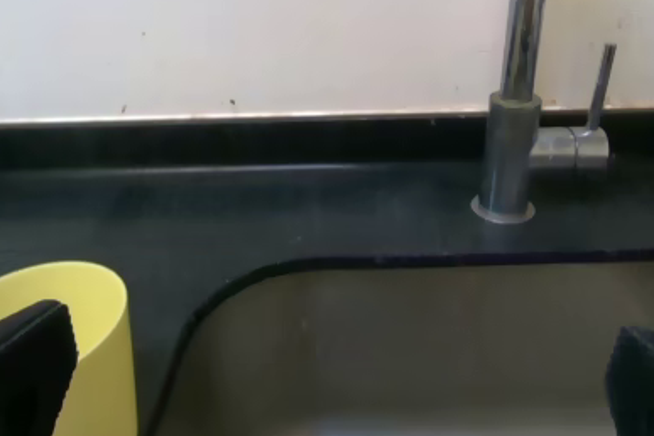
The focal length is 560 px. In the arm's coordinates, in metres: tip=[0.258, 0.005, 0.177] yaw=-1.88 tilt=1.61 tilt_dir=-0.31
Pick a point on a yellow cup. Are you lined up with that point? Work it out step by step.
Yellow cup: at (81, 284)
Going straight down, the gripper lands: below the image
Error right in the image ≈ -0.130 m
Error up in the image ≈ 0.128 m
Image right, in the arm's axes = (cos(yaw), sin(yaw)) = (cos(-1.88), sin(-1.88)) = (-0.304, -0.953)
Image up, in the arm's axes = (-sin(yaw), cos(yaw)) = (0.953, -0.304)
Move = error right × image right + error up × image up = -0.130 × (-0.304, -0.953) + 0.128 × (0.953, -0.304) = (0.162, 0.085) m
Target = tip + move = (0.258, 0.005) + (0.162, 0.085) = (0.420, 0.090) m
Length of the move = √(0.162² + 0.085²) = 0.183 m
Lined up (within 0.02 m)? 0.183 ≥ 0.02, so no
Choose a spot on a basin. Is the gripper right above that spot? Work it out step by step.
Basin: at (446, 355)
Going straight down, the gripper lands: below the image
Error right in the image ≈ 0.049 m
Error up in the image ≈ 0.179 m
Image right, in the arm's axes = (cos(yaw), sin(yaw)) = (cos(-1.88), sin(-1.88)) = (-0.304, -0.953)
Image up, in the arm's axes = (-sin(yaw), cos(yaw)) = (0.953, -0.304)
Move = error right × image right + error up × image up = 0.049 × (-0.304, -0.953) + 0.179 × (0.953, -0.304) = (0.156, -0.101) m
Target = tip + move = (0.258, 0.005) + (0.156, -0.101) = (0.414, -0.096) m
Length of the move = √(0.156² + (-0.101)²) = 0.186 m
Lined up (within 0.02 m)? 0.186 ≥ 0.02, so no
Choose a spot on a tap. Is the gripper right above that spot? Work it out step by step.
Tap: at (524, 146)
Going straight down, the gripper lands: below the image
Error right in the image ≈ 0.117 m
Error up in the image ≈ 0.281 m
Image right, in the arm's axes = (cos(yaw), sin(yaw)) = (cos(-1.88), sin(-1.88)) = (-0.304, -0.953)
Image up, in the arm's axes = (-sin(yaw), cos(yaw)) = (0.953, -0.304)
Move = error right × image right + error up × image up = 0.117 × (-0.304, -0.953) + 0.281 × (0.953, -0.304) = (0.232, -0.197) m
Target = tip + move = (0.258, 0.005) + (0.232, -0.197) = (0.490, -0.192) m
Length of the move = √(0.232² + (-0.197)²) = 0.304 m
Lined up (within 0.02 m)? 0.304 ≥ 0.02, so no
